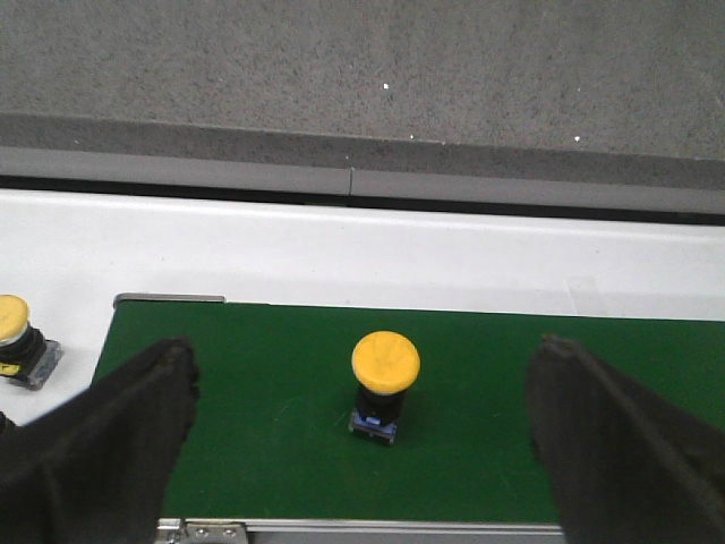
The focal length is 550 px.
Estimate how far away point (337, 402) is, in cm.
36.8
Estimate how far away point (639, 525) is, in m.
0.076
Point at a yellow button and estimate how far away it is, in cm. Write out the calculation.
Location: (386, 359)
Opposite edges: (352, 362), (419, 362)
Size in pixels = 419 - 352 = 67 px
True size ≈ 3.8 cm
Distance = focal length × true size / size in pixels = 550 × 3.8 / 67 = 31.2 cm
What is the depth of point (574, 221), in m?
0.588
